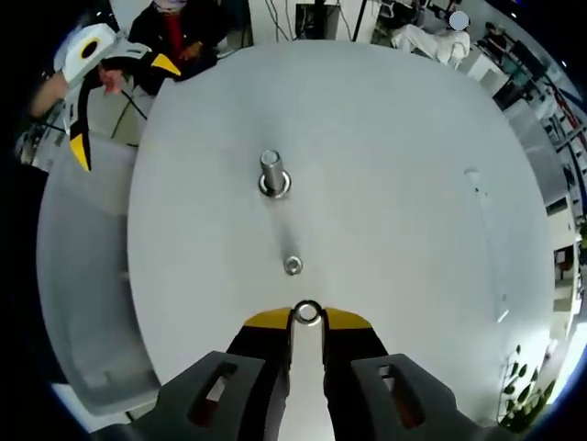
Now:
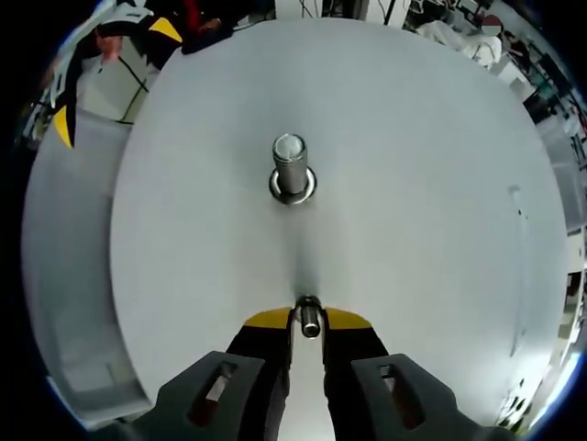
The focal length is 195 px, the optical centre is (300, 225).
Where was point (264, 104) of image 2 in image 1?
[249, 126]
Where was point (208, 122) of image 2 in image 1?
[207, 142]
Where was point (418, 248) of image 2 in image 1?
[373, 223]
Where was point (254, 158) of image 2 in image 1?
[245, 168]
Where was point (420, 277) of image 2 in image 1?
[378, 244]
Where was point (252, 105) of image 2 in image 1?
[240, 127]
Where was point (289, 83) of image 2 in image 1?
[267, 107]
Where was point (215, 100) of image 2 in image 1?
[210, 124]
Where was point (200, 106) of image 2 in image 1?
[198, 128]
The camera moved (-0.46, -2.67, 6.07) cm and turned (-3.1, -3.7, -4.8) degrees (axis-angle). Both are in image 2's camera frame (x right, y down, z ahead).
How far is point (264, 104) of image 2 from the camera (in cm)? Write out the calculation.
In image 1: (249, 126)
Lens distortion: too large to triangulate
Depth by eye ≈ 17.8 cm
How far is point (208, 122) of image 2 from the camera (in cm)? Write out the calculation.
In image 1: (207, 142)
Lens distortion: too large to triangulate
Depth by eye ≈ 17.7 cm
